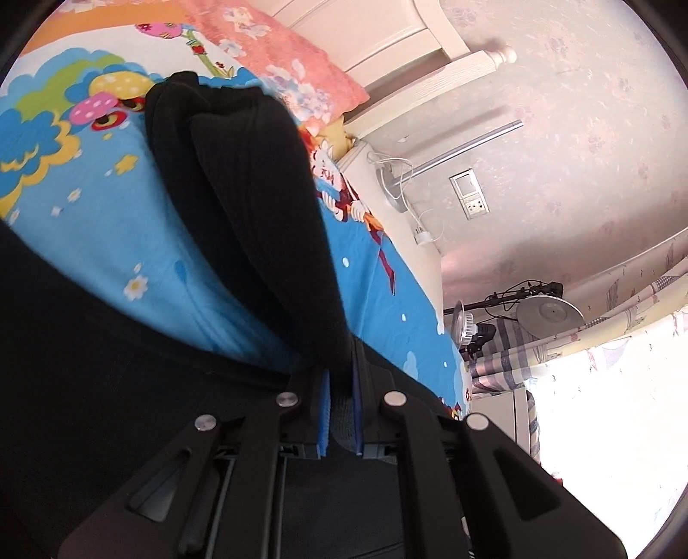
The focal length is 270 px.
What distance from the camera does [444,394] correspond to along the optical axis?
490mm

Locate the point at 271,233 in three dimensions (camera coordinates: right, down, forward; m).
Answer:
(-0.030, -0.021, 0.107)

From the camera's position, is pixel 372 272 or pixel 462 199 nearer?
pixel 372 272

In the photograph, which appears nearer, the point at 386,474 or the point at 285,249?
the point at 285,249

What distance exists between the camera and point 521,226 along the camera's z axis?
2.584ft

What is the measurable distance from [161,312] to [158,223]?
0.229ft

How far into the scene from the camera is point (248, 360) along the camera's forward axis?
0.189 metres

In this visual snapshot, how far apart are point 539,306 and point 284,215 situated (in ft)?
3.213

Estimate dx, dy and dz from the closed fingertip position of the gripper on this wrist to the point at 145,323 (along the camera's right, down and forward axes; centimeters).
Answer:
(-12.7, -0.9, 0.5)

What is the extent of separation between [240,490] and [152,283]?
0.516ft

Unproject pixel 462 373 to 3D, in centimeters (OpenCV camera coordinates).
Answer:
(32.6, 24.4, 64.0)

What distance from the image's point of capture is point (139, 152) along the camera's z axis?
0.157m

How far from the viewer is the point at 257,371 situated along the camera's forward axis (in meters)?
0.178

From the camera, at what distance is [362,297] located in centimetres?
34.6

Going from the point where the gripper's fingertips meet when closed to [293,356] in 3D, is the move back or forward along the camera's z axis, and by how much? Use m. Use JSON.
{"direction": "forward", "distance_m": 0.094}

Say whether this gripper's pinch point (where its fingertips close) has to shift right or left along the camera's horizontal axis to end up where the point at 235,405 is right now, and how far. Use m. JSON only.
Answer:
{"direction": "left", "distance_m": 0.071}

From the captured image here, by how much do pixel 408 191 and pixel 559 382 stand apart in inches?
30.76

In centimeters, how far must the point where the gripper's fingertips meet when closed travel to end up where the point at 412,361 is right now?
31.9

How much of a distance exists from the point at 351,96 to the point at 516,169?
56.6cm

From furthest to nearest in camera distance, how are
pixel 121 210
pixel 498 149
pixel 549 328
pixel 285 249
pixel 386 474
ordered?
pixel 549 328 → pixel 498 149 → pixel 386 474 → pixel 121 210 → pixel 285 249

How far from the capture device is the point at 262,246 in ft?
0.348

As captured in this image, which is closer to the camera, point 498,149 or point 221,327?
point 221,327

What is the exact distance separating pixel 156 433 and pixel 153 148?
216 millimetres

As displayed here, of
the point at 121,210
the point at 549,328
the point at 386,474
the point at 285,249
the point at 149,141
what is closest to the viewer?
the point at 285,249

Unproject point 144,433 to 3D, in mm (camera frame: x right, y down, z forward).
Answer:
(-112, 85, 100)

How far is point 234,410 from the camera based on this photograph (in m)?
0.150

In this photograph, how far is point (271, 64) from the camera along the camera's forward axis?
0.353m
